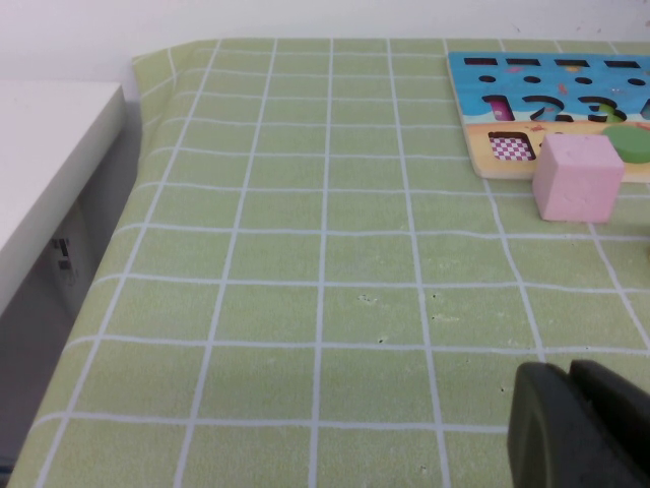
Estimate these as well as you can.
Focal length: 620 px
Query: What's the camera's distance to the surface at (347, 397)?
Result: 275 mm
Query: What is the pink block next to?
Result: A colorful number puzzle board
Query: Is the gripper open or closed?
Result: It's not clear, because only a dark part at the lower right edge is visible.
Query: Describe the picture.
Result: A pink block and a colorful number puzzle board sit on a green surface with a grid of pale lines, with a dark object at the lower right edge.
